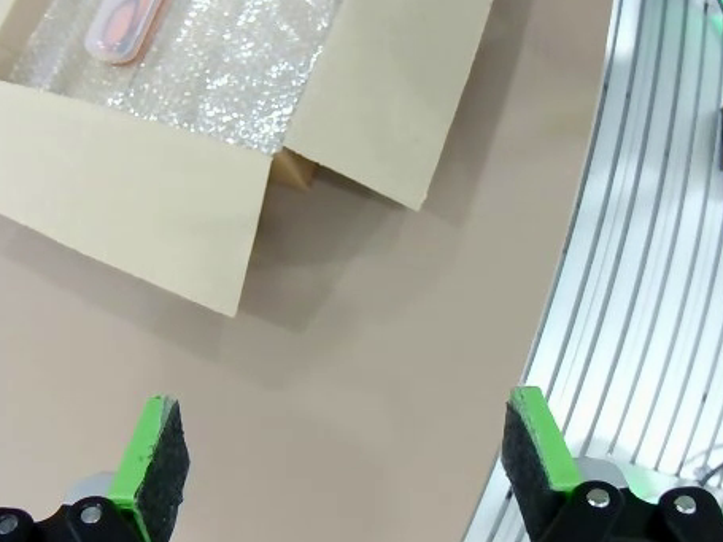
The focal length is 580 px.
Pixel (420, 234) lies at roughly 48.2 cm from the camera.
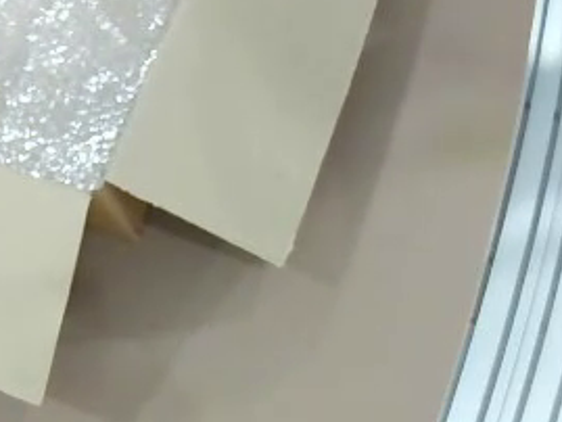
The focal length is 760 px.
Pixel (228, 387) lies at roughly 46.8 cm from the camera.
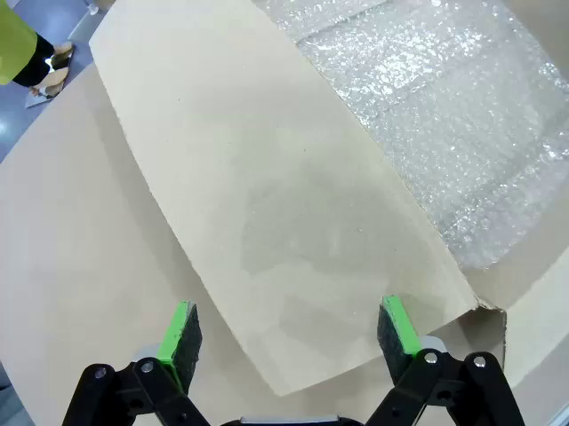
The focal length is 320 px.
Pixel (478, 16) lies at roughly 22.9 cm from the camera.
